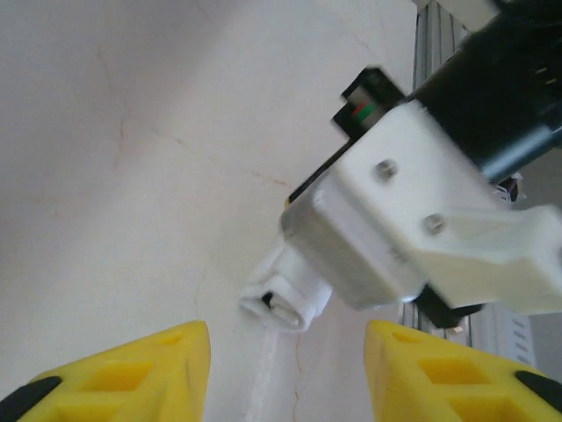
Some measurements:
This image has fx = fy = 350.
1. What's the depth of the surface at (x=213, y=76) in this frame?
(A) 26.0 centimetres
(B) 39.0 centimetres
(A)
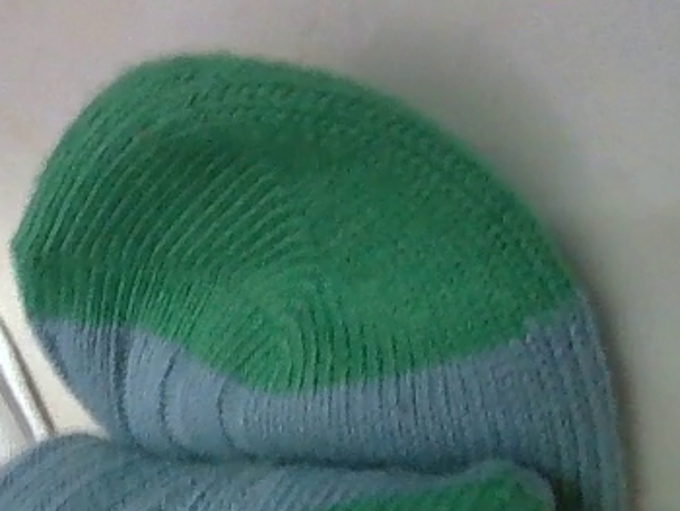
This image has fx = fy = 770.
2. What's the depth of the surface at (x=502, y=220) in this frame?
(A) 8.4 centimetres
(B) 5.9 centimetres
(A)
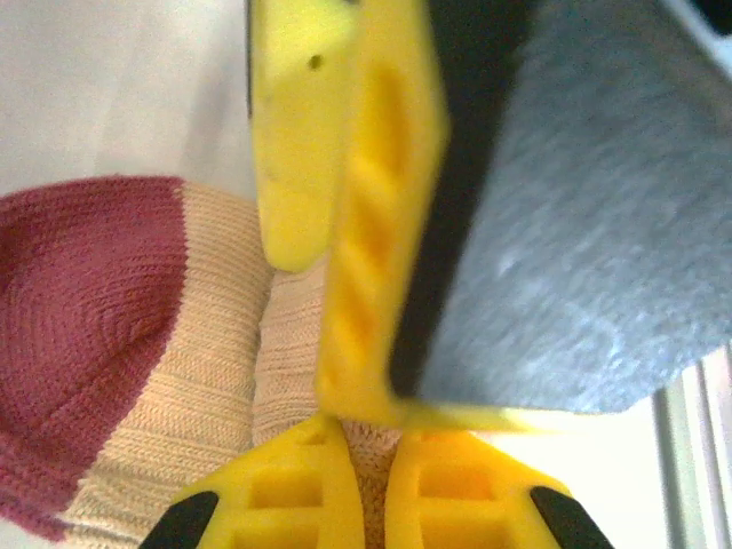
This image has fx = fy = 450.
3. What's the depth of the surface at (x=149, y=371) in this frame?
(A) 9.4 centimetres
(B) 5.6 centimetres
(A)
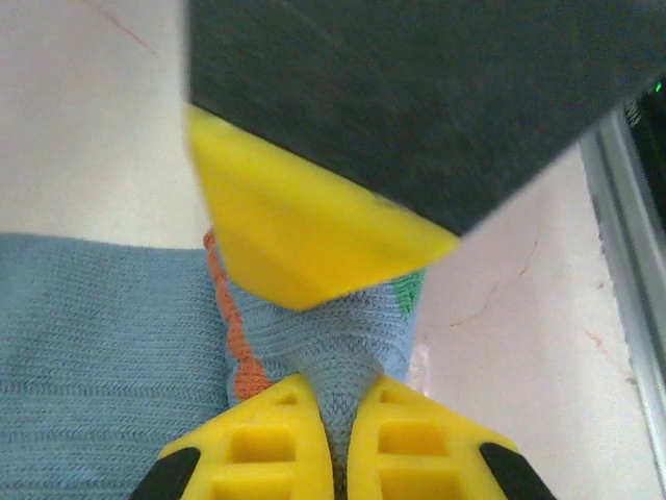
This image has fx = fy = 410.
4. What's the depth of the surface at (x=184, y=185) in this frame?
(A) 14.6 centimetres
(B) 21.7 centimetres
(A)
